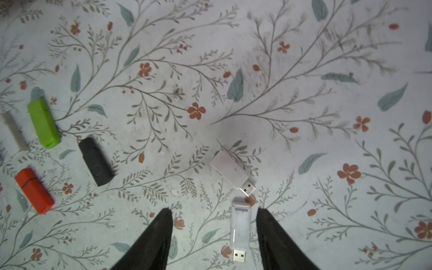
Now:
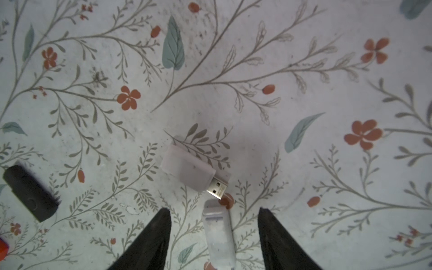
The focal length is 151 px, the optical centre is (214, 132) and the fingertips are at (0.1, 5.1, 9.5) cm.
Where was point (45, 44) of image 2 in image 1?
[144, 60]
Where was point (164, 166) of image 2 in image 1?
[213, 163]
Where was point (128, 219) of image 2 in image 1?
[170, 199]
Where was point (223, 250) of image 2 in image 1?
[243, 235]
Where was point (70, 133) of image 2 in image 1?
[143, 124]
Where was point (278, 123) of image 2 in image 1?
[296, 153]
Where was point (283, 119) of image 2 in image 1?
[300, 151]
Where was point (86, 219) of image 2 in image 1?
[134, 192]
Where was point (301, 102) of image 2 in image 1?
[313, 143]
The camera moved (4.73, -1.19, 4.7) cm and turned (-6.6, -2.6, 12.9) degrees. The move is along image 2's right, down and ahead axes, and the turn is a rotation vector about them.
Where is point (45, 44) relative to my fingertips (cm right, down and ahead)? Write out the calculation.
Match in image 1: (144, 60)
Lens distortion: small
Corrected for the turn = (144, 60) rotated by (6.6, 2.6, -12.9) degrees = (132, 57)
Parallax in x = 132 - 45 = 87 px
Pixels from centre = 132 - 214 = -82 px
Depth = (focal length * move right - pixels from centre * move ahead) / parallax = (151 * 4.73 - (-82) * 4.7) / 87 = (714.23 - (-385.4)) / 87 = 1099.63 / 87 = 12.6 cm
Right of the camera ~ -14.2 cm
Down from the camera ~ -6.8 cm
Offset = (right, down, depth) - fingertips = (-14.2, -6.8, 12.6) - (0.1, 5.1, 9.5) = (-14.3, -11.9, 3.1) cm
Between the fingers? no
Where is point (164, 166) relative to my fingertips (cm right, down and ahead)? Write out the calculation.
Match in image 1: (213, 163)
Lens distortion: small
Corrected for the turn = (213, 163) rotated by (6.6, 2.6, -12.9) degrees = (225, 144)
Parallax in x = 225 - 164 = 61 px
Pixels from centre = 225 - 214 = 11 px
Depth = (focal length * move right - pixels from centre * move ahead) / parallax = (151 * 4.73 - 11 * 4.7) / 61 = (714.23 - 51.7) / 61 = 662.53 / 61 = 10.9 cm
Right of the camera ~ -3.6 cm
Down from the camera ~ 2.3 cm
Offset = (right, down, depth) - fingertips = (-3.6, 2.3, 10.9) - (0.1, 5.1, 9.5) = (-3.7, -2.8, 1.4) cm
Between the fingers? no
